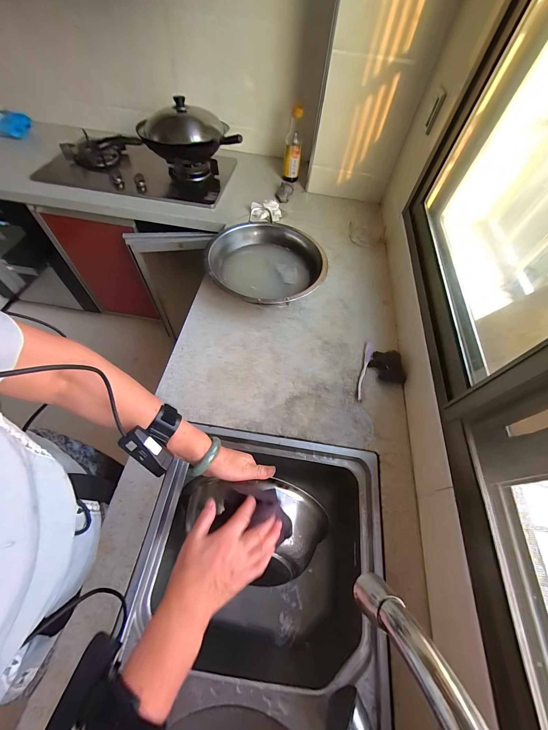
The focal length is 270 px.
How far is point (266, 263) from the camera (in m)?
0.761
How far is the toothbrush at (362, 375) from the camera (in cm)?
69.0
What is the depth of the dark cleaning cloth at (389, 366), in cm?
69.4
